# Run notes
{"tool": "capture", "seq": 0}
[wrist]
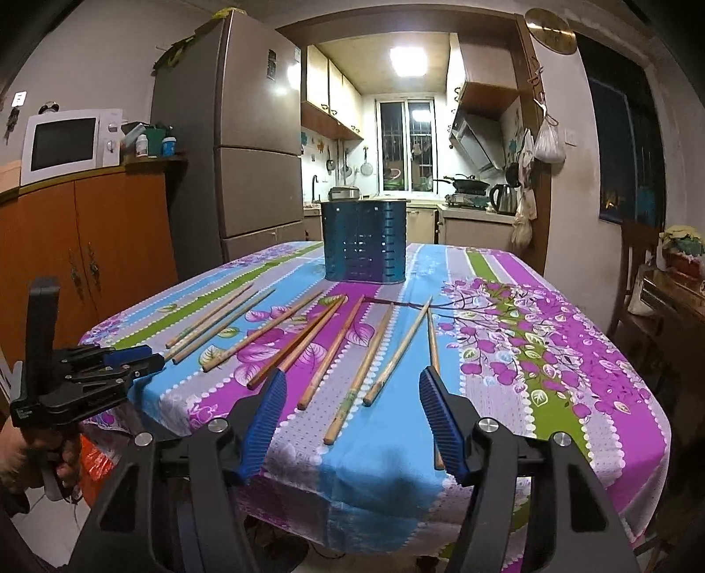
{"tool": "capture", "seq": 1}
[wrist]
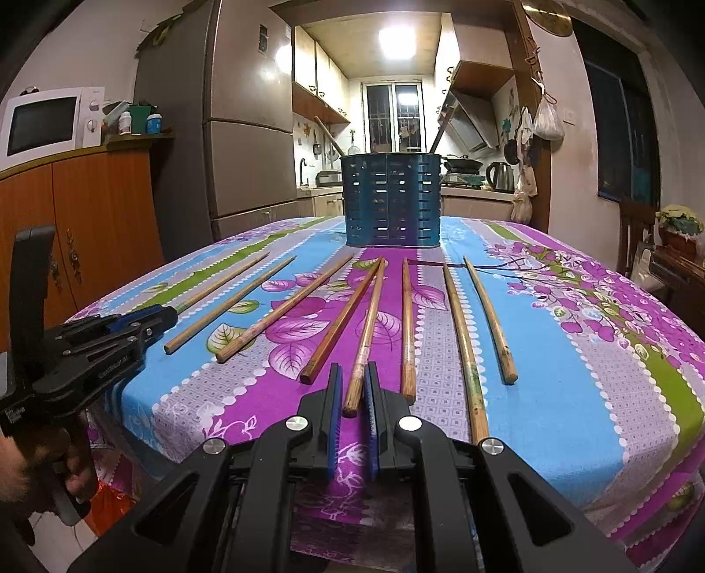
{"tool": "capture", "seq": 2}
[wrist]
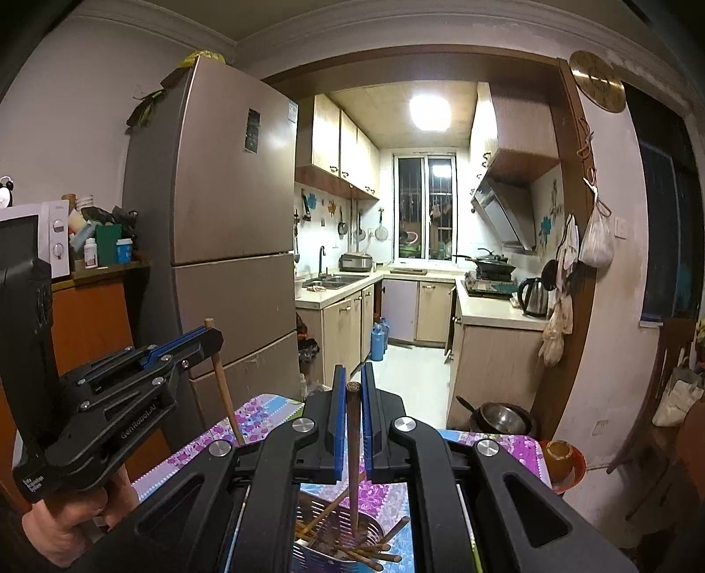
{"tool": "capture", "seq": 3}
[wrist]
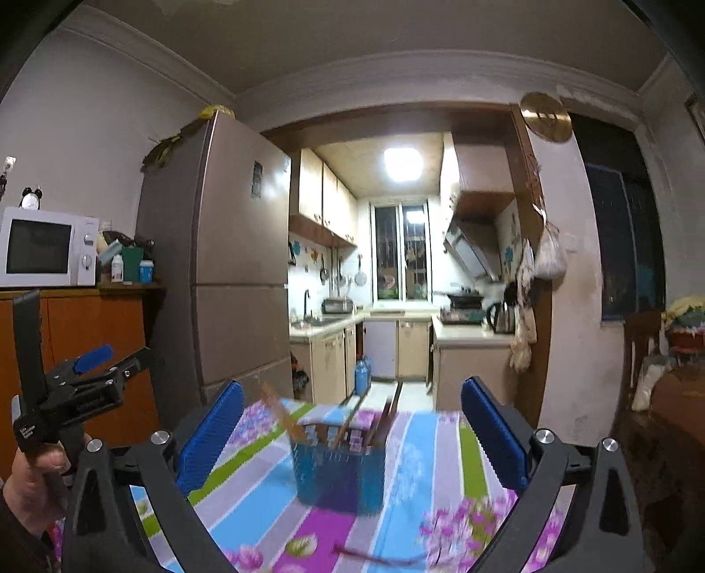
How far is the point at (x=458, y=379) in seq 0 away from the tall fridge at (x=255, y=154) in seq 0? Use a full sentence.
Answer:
The actual distance between the point at (x=458, y=379) in seq 0 and the tall fridge at (x=255, y=154) in seq 0 is close to 109.8 centimetres.
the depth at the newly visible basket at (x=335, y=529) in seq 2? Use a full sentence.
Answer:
The image puts the newly visible basket at (x=335, y=529) in seq 2 at a depth of 25.4 centimetres.
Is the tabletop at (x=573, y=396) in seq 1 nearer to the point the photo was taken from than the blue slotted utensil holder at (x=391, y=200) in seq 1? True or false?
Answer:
True.
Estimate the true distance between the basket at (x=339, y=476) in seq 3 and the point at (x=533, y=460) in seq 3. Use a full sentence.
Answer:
The estimated distance from the point at (x=533, y=460) in seq 3 to the basket at (x=339, y=476) in seq 3 is 34.8 centimetres.
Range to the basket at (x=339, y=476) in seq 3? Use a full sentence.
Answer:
The depth of the basket at (x=339, y=476) in seq 3 is 33.2 centimetres.
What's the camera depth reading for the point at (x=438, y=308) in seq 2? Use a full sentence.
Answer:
The range from the camera to the point at (x=438, y=308) in seq 2 is 270.8 centimetres.
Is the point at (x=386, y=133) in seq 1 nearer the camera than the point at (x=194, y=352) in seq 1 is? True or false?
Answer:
False.
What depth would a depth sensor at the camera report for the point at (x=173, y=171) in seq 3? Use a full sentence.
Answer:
The point at (x=173, y=171) in seq 3 sits 88.0 centimetres from the camera.
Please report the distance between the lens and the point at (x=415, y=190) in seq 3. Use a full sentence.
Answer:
Along the camera's viewing axis, the point at (x=415, y=190) in seq 3 is 320.8 centimetres out.
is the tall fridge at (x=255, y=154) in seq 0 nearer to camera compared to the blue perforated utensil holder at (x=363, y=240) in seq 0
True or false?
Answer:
False.
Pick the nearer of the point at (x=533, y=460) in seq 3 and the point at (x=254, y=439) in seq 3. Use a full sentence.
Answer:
Of the two, the point at (x=533, y=460) in seq 3 and the point at (x=254, y=439) in seq 3, the one nearest the camera is the point at (x=533, y=460) in seq 3.
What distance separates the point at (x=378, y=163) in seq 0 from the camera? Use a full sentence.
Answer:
Looking through the camera, the point at (x=378, y=163) in seq 0 is about 326.9 centimetres away.
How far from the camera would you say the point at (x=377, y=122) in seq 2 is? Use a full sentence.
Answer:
The distance between the lens and the point at (x=377, y=122) in seq 2 is 222.0 centimetres.
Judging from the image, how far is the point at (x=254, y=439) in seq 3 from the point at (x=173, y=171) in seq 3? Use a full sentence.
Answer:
Taking depth into account, the point at (x=254, y=439) in seq 3 and the point at (x=173, y=171) in seq 3 are 107.9 centimetres apart.
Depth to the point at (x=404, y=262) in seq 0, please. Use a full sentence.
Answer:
From the lens, the point at (x=404, y=262) in seq 0 is about 45.8 centimetres away.
